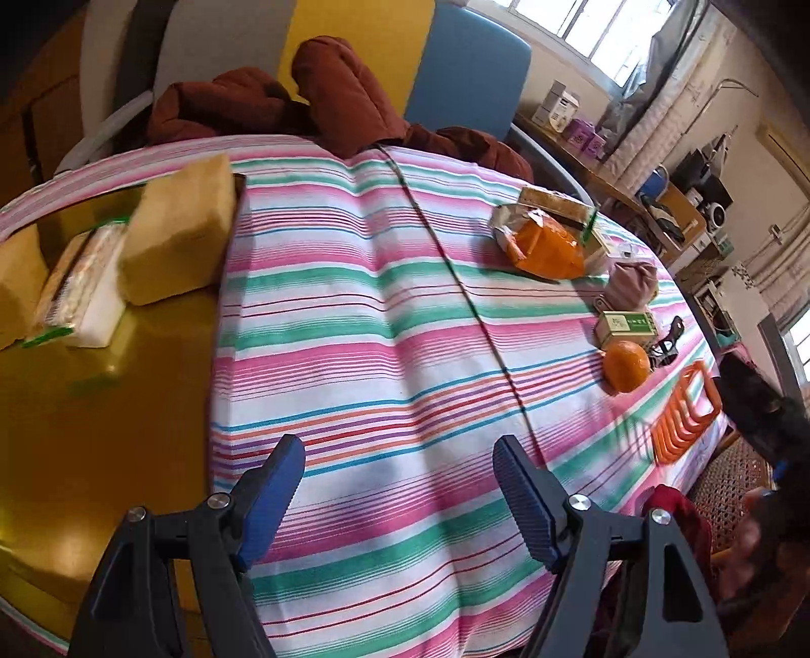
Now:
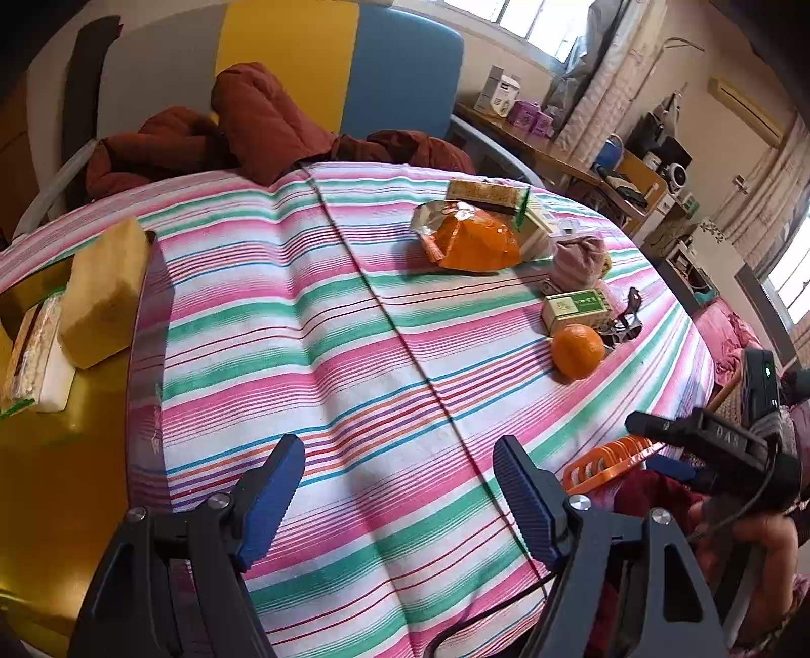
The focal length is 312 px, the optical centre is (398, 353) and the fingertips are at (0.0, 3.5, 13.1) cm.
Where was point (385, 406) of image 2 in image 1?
[467, 388]
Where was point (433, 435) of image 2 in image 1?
[508, 421]
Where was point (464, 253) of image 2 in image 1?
[540, 258]
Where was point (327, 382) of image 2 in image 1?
[412, 358]
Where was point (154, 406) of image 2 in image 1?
[226, 357]
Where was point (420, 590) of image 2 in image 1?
[483, 572]
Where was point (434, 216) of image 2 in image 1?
[514, 218]
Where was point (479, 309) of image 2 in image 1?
[547, 312]
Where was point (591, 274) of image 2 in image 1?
[643, 297]
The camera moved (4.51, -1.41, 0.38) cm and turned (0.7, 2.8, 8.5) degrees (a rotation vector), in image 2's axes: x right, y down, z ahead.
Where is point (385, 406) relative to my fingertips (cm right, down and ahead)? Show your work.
Match in image 1: (467, 388)
Lens distortion: small
Without the rotation = (467, 388) rotated by (-0.7, -2.8, -8.5) degrees = (456, 382)
Parallax in x = 456 - 385 = 71 px
Pixels from centre = 456 - 398 = 58 px
Depth = (focal length · move right - pixels from centre · move ahead) / parallax = (312 · 4.51 - 58 · 0.38) / 71 = (1407.12 - 22.04) / 71 = 1385.08 / 71 = 19.5 cm
Right of the camera = (x - centre x) · depth / focal length = (385 - 398) · 19.5 / 312 = -0.8 cm
Down from the camera = (y - centre y) · depth / focal length = (406 - 353) · 19.5 / 312 = 3.3 cm
Offset = (right, down, depth) - fingertips = (-0.8, 3.3, 19.5) - (0.0, 3.5, 13.1) = (-0.8, -0.2, 6.4) cm
Would the fingertips close on that exact spot? no
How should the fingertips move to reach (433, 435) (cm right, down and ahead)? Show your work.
Match in image 1: (508, 421)
Lens distortion: too large to triangulate
Depth by eye ≈ 18.7 cm
Right of the camera ≈ 2.1 cm
Down from the camera ≈ 5.1 cm
Offset = (right, down, depth) - fingertips = (2.1, 5.1, 18.7) - (0.0, 3.5, 13.1) = (2.1, 1.6, 5.6) cm
Would the fingertips close on that exact spot? no
